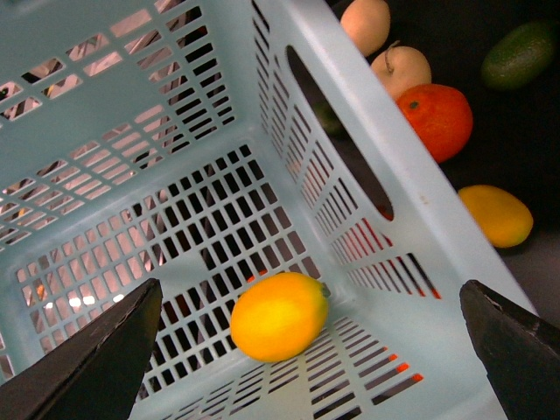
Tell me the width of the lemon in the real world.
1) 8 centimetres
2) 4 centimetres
1
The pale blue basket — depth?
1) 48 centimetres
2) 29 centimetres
2
